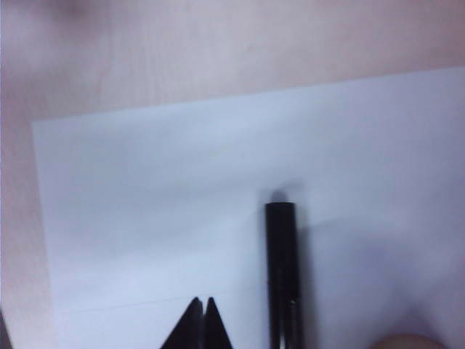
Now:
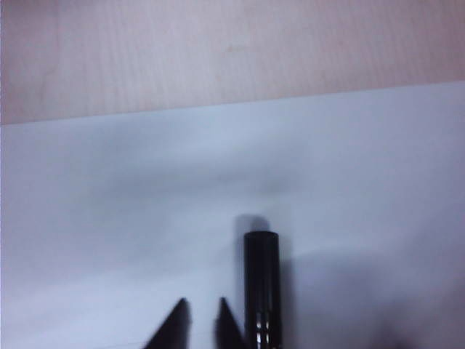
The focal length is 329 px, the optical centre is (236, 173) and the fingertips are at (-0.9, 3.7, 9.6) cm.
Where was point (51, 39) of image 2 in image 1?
[105, 47]
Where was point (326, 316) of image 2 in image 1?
[342, 278]
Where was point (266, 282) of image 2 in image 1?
[284, 243]
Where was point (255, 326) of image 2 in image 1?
[276, 281]
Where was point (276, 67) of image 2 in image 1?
[291, 61]
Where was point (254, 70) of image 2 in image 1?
[272, 64]
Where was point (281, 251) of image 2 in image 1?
[298, 219]
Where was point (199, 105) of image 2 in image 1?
[225, 95]
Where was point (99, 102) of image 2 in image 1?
[144, 96]
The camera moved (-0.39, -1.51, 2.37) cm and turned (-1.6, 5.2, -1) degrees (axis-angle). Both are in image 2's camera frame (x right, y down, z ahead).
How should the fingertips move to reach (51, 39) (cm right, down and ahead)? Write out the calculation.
In image 1: (105, 47)
Lens distortion: small
With the camera's turn undone = (105, 47) rotated by (1.6, -5.2, 1) degrees = (70, 28)
Parallax in x = 70 - 51 = 19 px
Pixels from centre = 70 - 236 = -166 px
Depth = (focal length * move right - pixels from centre * move ahead) / parallax = (329 * (-0.39) - (-166) * 2.37) / 19 = (-128.31 - (-393.42)) / 19 = 265.11 / 19 = 14.0 cm
Right of the camera = (x - centre x) * depth / focal length = (51 - 236) * 14.0 / 329 = -7.9 cm
Down from the camera = (y - centre y) * depth / focal length = (39 - 173) * 14.0 / 329 = -5.7 cm
Offset = (right, down, depth) - fingertips = (-7.9, -5.7, 14.0) - (-0.9, 3.7, 9.6) = (-7.0, -9.4, 4.4) cm
Between the fingers? no
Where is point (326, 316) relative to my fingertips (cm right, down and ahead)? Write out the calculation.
In image 1: (342, 278)
Lens distortion: small
With the camera's turn undone = (342, 278) rotated by (1.6, -5.2, 1) degrees = (307, 267)
Parallax in y = 267 - 316 = -49 px
Pixels from centre = 267 - 173 = 94 px
Depth = (focal length * move down - pixels from centre * move ahead) / parallax = (329 * (-1.51) - 94 * 2.37) / (-49) = (-496.79 - 222.78) / (-49) = -719.57 / (-49) = 14.7 cm
Right of the camera = (x - centre x) * depth / focal length = (326 - 236) * 14.7 / 329 = 4.0 cm
Down from the camera = (y - centre y) * depth / focal length = (316 - 173) * 14.7 / 329 = 6.4 cm
Offset = (right, down, depth) - fingertips = (4.0, 6.4, 14.7) - (-0.9, 3.7, 9.6) = (4.9, 2.7, 5.1) cm
Between the fingers? no
